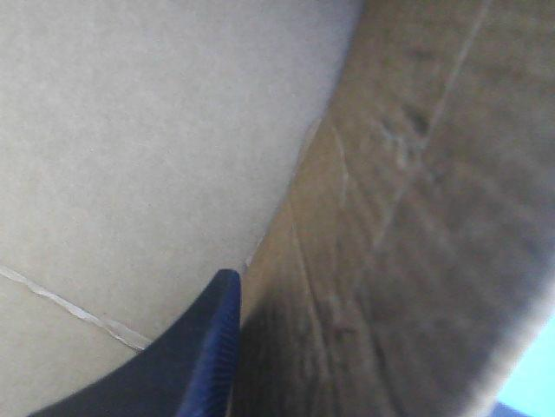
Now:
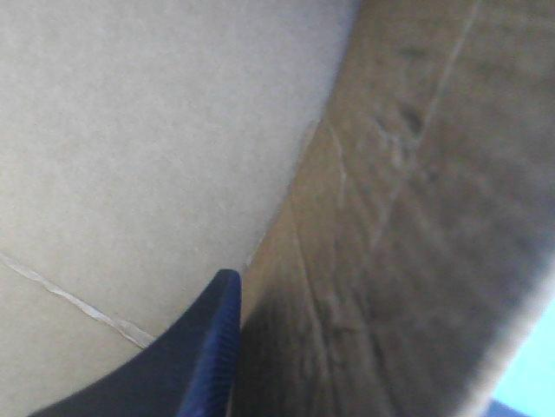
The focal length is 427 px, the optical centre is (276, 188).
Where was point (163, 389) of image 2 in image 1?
on the gripper
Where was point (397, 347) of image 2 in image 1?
on the gripper
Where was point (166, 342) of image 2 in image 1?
on the gripper
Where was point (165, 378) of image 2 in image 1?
on the gripper
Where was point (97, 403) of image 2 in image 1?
on the gripper
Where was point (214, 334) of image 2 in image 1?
on the gripper
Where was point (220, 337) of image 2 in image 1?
on the gripper
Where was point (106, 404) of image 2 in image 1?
on the gripper
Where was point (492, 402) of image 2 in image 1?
on the gripper
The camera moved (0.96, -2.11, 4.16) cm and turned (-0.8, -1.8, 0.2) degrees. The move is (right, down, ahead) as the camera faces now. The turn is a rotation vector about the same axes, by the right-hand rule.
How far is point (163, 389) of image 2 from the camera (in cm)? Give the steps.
In image 1: it moves with the camera, so can't triangulate
Estimated depth ≈ 6.5 cm
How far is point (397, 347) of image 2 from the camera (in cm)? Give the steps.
In image 1: it moves with the camera, so can't triangulate
Estimated depth ≈ 7.5 cm
